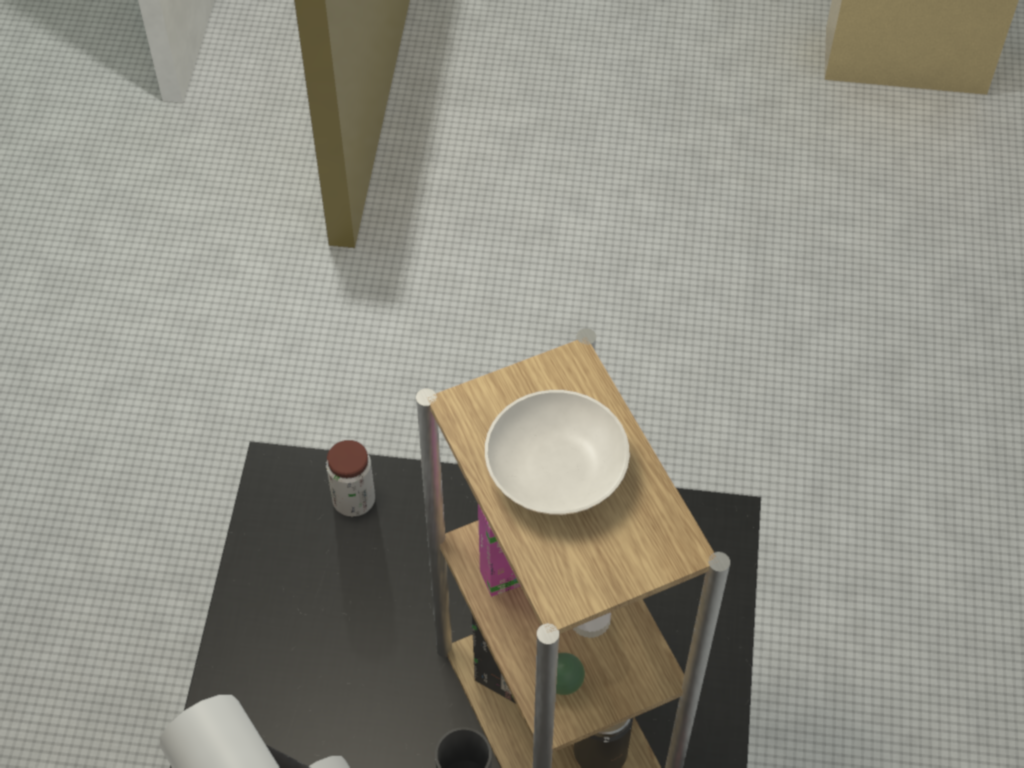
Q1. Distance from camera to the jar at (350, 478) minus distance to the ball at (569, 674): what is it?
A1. Along the optical axis, the jar at (350, 478) lies beyond the ball at (569, 674) by 1.5 ft.

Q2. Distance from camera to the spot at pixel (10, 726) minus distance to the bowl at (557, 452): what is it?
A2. Along the optical axis, the spot at pixel (10, 726) lies beyond the bowl at (557, 452) by 4.3 ft.

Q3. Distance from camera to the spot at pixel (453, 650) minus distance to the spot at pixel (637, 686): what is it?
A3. Along the optical axis, the spot at pixel (453, 650) lies beyond the spot at pixel (637, 686) by 1.2 ft.

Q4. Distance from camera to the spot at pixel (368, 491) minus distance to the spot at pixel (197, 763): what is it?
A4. Along the optical axis, the spot at pixel (368, 491) lies beyond the spot at pixel (197, 763) by 2.3 ft.

